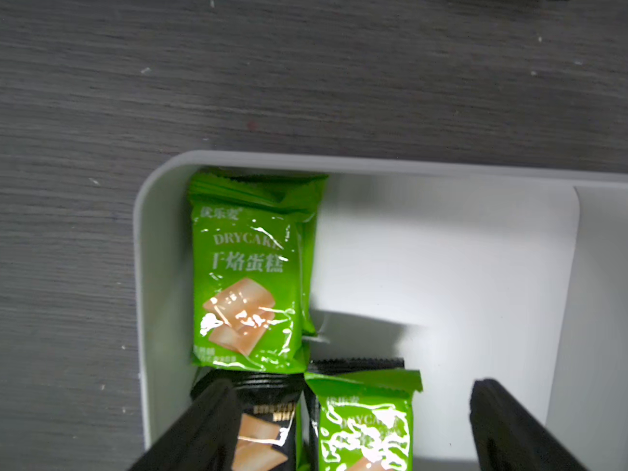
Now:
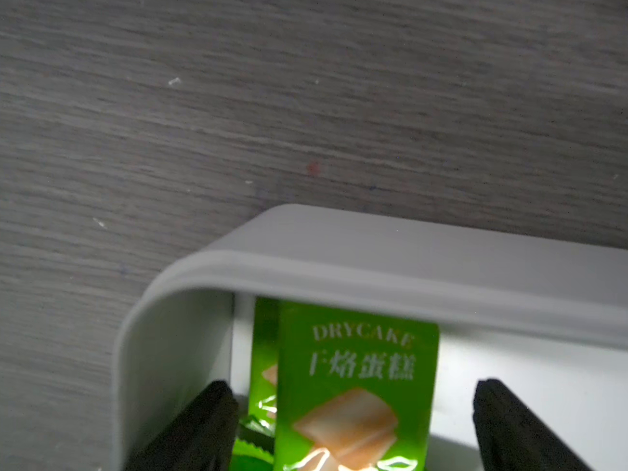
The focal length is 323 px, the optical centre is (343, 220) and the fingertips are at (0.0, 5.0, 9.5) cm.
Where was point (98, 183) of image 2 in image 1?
[91, 150]
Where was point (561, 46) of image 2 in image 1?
[408, 28]
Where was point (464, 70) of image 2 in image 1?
[347, 48]
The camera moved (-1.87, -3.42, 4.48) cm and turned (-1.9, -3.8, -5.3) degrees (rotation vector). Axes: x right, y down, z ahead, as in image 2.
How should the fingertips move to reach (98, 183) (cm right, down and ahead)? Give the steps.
In image 1: (91, 150)
Lens distortion: small
Corrected for the turn = (91, 150) rotated by (1.9, 3.8, 5.3) degrees = (129, 121)
Parallax in y = 121 − 183 = -62 px
Pixels from centre = 121 − 220 = -99 px
Depth = (focal length × move down − pixels from centre × move ahead) / parallax = (323 × (-3.42) − (-99) × 4.48) / (-62) = (-1104.66 − (-443.52)) / (-62) = -661.14 / (-62) = 10.7 cm
Right of the camera = (x − centre x) × depth / focal length = (98 − 343) × 10.7 / 323 = -8.1 cm
Down from the camera = (y − centre y) × depth / focal length = (183 − 220) × 10.7 / 323 = -1.2 cm
From the fingertips = (right, down, depth) − fingertips = (-8.1, -1.2, 10.7) − (0.0, 5.0, 9.5) = (-8.1, -6.2, 1.2) cm
Is that point where the fingertips would close? no
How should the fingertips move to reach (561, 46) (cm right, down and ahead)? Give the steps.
In image 1: (408, 28)
Lens distortion: small
Corrected for the turn = (408, 28) rotated by (1.9, 3.8, 5.3) degrees = (451, 18)
Parallax in x = 451 − 561 = -110 px
Pixels from centre = 451 − 343 = 108 px
Depth = (focal length × move right − pixels from centre × move ahead) / parallax = (323 × (-1.87) − 108 × 4.48) / (-110) = (-604.01 − 483.84) / (-110) = -1087.85 / (-110) = 9.9 cm
Right of the camera ≈ 6.7 cm
Down from the camera ≈ -5.0 cm
From the fingertips = (right, down, depth) − fingertips = (6.7, -5.0, 9.9) − (0.0, 5.0, 9.5) = (6.7, -10.0, 0.4) cm
Is that point where the fingertips would close? no
